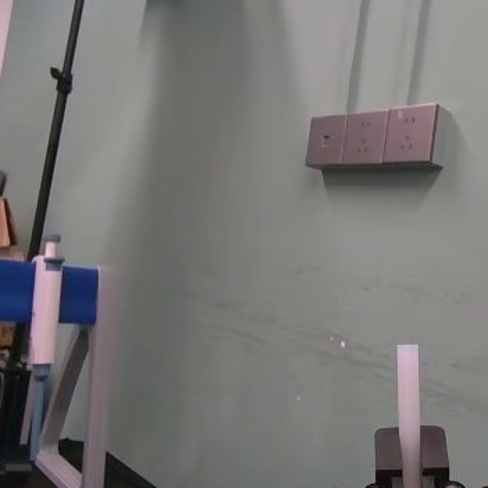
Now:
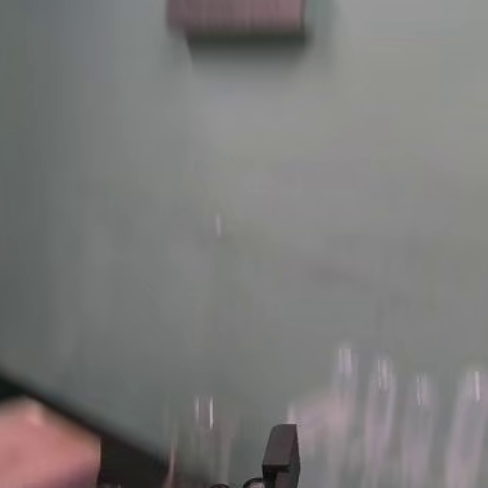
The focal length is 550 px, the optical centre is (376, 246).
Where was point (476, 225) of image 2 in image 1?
out of view
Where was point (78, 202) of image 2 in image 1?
[215, 316]
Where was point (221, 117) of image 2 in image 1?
[352, 242]
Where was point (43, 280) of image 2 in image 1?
[176, 388]
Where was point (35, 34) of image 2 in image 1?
[195, 170]
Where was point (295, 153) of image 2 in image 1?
[421, 277]
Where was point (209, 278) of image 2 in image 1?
[331, 395]
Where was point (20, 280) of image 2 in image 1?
[155, 386]
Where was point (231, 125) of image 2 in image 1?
[360, 250]
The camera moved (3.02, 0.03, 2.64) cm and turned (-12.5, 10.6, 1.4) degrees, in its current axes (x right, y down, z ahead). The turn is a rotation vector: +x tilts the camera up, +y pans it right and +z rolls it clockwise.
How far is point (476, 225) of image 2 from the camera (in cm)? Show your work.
Match in image 1: out of view, so can't triangulate
Depth by eye ≈ 66.9 cm
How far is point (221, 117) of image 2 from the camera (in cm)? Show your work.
Match in image 1: (352, 242)
Lens distortion: small
Corrected for the turn = (352, 242) rotated by (12.5, -10.6, -1.4) degrees = (244, 120)
Disparity in x = 244 - 221 = 23 px
Pixels from centre = 244 - 376 = -132 px
Depth = (focal length * move right - pixels from centre * move ahead) / disparity = (550 * 3.02 - (-132) * 2.64) / 23 = (1661 - (-348.48)) / 23 = 2009.48 / 23 = 87.4 cm
